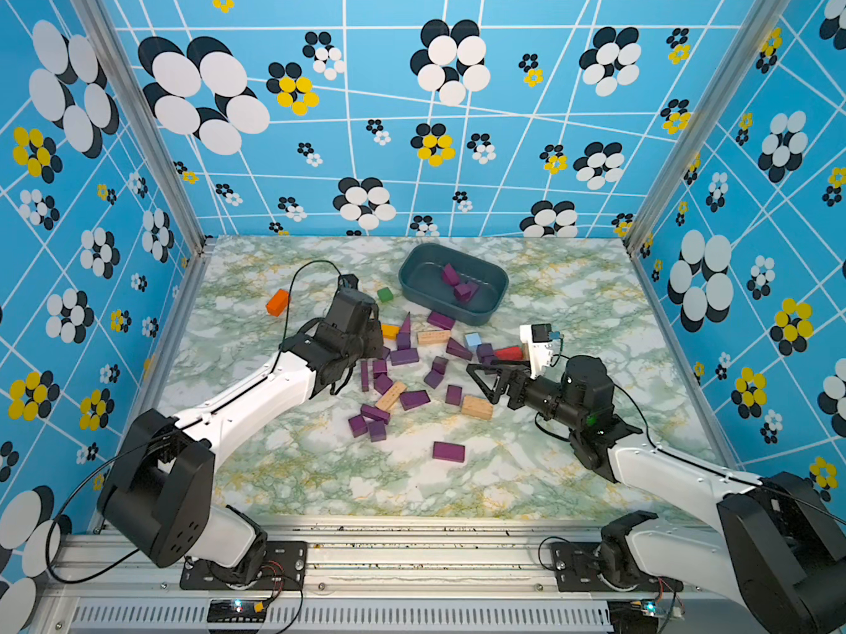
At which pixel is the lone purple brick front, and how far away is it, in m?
(453, 452), 0.869 m
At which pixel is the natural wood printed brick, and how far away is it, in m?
(426, 338), 1.025 m
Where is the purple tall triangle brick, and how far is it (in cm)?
(404, 344), 100.8 cm
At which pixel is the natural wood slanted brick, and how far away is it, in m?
(385, 404), 0.926 m
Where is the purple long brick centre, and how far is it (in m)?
(410, 400), 0.925 m
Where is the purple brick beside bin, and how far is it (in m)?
(437, 320), 1.063 m
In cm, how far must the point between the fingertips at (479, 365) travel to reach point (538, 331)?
13.5
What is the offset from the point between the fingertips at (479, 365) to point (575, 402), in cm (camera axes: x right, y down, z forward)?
11.4, 2.6, -15.4
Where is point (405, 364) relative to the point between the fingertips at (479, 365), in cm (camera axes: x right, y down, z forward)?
-13.0, 2.7, 16.3
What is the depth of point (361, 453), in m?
0.88
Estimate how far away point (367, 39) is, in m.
0.88
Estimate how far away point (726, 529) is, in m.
0.45
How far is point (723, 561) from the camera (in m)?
0.49
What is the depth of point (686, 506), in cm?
52.3
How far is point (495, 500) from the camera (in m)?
0.82
